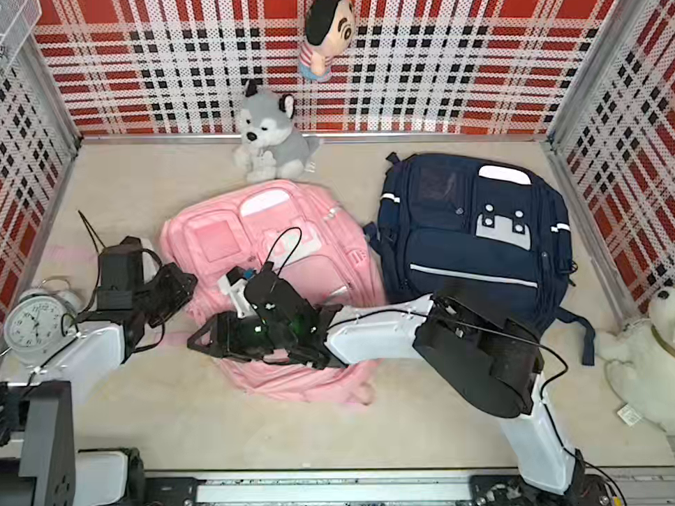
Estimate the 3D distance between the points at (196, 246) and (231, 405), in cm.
28.4
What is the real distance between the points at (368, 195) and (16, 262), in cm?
74.7
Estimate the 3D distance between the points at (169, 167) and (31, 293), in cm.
40.9
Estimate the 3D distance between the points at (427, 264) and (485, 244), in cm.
14.4
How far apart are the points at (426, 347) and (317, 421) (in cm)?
39.0
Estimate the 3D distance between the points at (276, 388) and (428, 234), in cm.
41.7
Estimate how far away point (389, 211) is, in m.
1.060
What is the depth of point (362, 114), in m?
1.269
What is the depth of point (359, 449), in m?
0.803
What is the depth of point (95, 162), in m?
1.202
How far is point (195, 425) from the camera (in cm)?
83.5
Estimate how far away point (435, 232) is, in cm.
101.1
